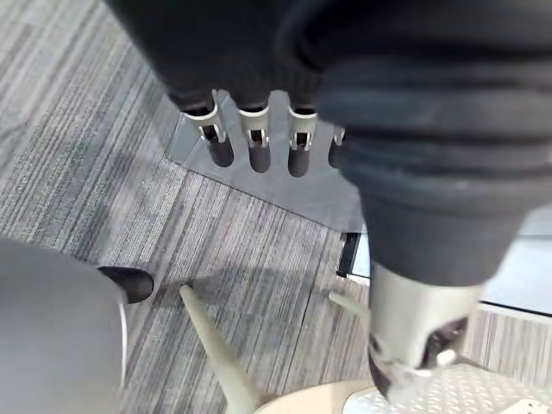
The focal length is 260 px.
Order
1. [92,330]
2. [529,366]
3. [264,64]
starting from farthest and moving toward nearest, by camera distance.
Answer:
1. [529,366]
2. [92,330]
3. [264,64]

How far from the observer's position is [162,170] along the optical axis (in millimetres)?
552

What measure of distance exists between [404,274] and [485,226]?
1.9 centimetres

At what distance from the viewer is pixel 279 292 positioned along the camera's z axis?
66.6cm

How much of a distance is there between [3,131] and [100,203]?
0.191 m

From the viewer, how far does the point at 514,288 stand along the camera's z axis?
421mm

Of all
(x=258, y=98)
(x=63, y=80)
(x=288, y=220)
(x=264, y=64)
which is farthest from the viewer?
(x=288, y=220)

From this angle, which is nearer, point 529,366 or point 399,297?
point 399,297

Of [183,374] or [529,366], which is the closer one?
[183,374]

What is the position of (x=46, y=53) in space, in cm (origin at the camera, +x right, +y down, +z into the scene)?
(-43.3, -29.8, 47.3)

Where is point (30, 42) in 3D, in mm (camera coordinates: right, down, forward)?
(-456, -313, 463)

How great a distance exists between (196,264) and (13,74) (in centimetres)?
47.4

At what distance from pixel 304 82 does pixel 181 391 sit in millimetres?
679

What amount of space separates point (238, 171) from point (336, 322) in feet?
1.724

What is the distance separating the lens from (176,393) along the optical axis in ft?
1.819

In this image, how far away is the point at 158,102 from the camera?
1.807 ft

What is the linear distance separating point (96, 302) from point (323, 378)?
2.312 feet

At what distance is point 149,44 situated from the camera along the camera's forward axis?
0.208 feet

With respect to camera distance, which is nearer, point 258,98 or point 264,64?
point 264,64

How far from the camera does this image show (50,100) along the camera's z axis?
0.475 meters

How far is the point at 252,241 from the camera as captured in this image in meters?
0.639

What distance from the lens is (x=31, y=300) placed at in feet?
0.528

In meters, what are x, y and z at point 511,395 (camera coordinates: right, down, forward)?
(0.224, 0.177, 0.250)
